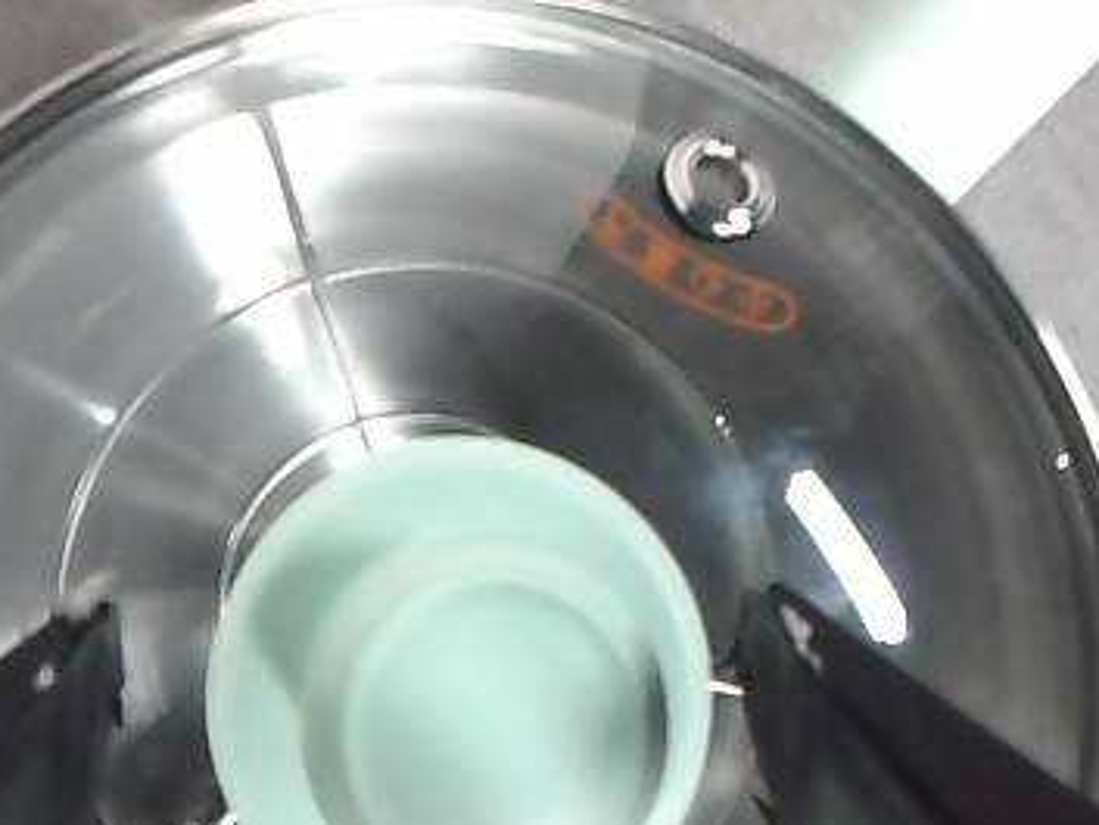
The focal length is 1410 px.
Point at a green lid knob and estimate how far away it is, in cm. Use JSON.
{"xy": [459, 686], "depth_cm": 11.3}
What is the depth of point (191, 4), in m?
0.31
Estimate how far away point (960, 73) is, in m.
0.20
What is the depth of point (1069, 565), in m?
0.16
